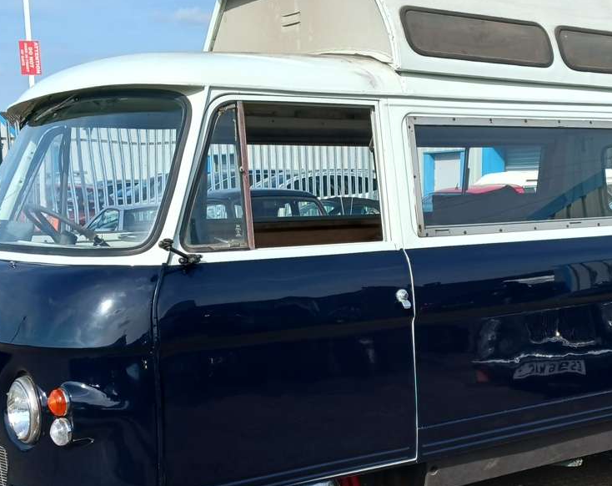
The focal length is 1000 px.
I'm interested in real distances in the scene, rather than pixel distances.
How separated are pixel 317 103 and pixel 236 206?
558 millimetres

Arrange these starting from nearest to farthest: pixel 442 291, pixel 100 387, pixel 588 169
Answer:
pixel 100 387
pixel 442 291
pixel 588 169

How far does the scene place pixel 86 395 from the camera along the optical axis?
3.50 m

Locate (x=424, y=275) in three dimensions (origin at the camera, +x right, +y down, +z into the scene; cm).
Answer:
(49, 14, 413)

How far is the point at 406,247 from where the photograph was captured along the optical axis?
4.16 metres

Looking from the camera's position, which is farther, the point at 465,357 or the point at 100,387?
the point at 465,357

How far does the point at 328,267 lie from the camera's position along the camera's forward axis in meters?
3.93

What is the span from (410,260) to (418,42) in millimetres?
984

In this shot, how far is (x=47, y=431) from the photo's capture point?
3558mm

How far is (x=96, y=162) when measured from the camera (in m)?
4.18

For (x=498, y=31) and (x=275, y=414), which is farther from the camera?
(x=498, y=31)

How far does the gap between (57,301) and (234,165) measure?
33.6 inches

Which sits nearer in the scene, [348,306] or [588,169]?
[348,306]

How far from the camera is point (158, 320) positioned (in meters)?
3.55

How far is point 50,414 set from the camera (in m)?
3.55

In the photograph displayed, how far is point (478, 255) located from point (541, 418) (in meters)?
0.87

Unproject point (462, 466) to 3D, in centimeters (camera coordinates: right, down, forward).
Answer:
(70, 99, 439)

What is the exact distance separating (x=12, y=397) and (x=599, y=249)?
108 inches

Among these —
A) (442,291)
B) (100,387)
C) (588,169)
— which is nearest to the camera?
(100,387)

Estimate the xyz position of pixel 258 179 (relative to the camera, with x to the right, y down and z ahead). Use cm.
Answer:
(-19, -26, 406)

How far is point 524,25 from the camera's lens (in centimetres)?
482

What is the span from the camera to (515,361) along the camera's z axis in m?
4.40

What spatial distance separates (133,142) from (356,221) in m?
0.96
